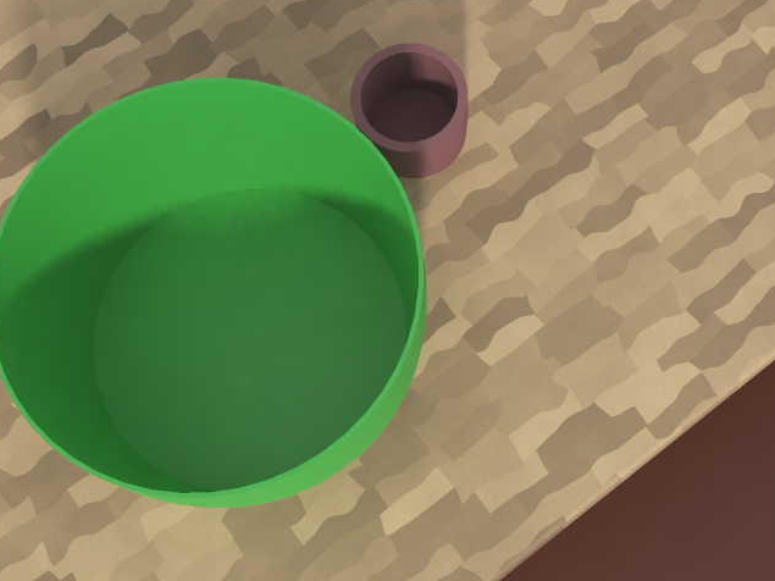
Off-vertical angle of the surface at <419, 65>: 2°
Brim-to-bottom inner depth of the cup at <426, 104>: 3 cm
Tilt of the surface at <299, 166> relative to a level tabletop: 77°
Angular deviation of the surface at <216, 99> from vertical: 1°
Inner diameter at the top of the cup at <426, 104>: 4 cm
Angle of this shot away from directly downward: 17°
